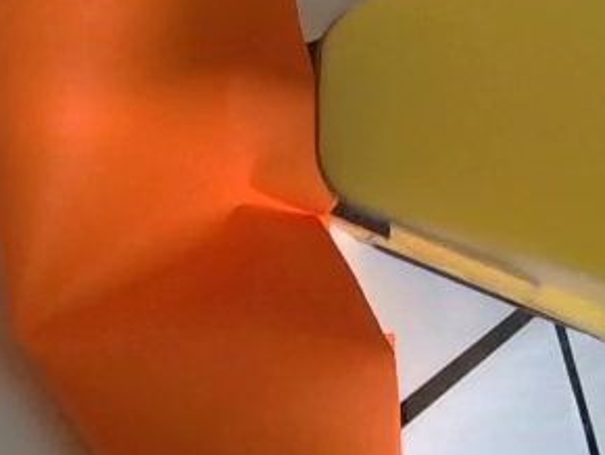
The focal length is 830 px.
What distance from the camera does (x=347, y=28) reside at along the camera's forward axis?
6.6cm

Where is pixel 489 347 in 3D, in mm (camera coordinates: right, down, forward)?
(35, 23, 158)

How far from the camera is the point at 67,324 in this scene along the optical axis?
0.296ft

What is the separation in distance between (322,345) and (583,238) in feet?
0.180

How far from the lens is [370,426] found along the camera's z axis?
4.44 inches

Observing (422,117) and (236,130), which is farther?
(236,130)

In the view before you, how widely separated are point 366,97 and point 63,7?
3.9 cm

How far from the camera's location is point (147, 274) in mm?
97

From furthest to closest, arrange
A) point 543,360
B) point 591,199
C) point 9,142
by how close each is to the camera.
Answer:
point 543,360, point 9,142, point 591,199

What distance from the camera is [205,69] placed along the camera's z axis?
100 millimetres

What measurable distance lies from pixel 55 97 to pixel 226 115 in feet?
0.076

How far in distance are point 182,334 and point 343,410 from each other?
26mm

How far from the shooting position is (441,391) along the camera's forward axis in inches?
5.75

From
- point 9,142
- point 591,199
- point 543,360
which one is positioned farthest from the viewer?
point 543,360

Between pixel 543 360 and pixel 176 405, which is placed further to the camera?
pixel 543 360

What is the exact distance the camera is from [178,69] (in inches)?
3.83

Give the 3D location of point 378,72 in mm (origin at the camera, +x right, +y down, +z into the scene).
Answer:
(6, -12, 65)

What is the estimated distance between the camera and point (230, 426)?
9.7cm

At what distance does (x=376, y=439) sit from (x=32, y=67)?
67 mm

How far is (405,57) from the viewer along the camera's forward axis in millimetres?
63

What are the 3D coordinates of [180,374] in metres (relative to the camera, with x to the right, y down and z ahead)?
(-0.014, 0.017, 0.095)
